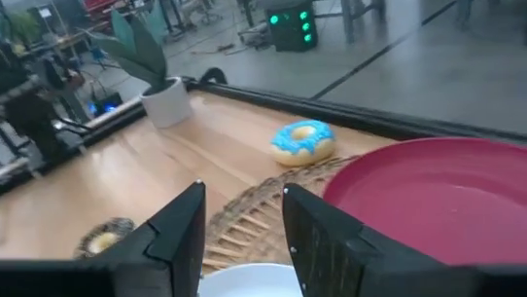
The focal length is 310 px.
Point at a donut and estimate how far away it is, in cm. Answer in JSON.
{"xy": [302, 141], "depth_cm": 39.6}
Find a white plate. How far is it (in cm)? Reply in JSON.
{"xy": [249, 294], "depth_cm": 24.9}
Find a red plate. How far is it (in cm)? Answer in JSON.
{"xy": [435, 190], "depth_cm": 28.5}
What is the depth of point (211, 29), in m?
4.99
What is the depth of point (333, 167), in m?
0.37
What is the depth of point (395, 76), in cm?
234.5
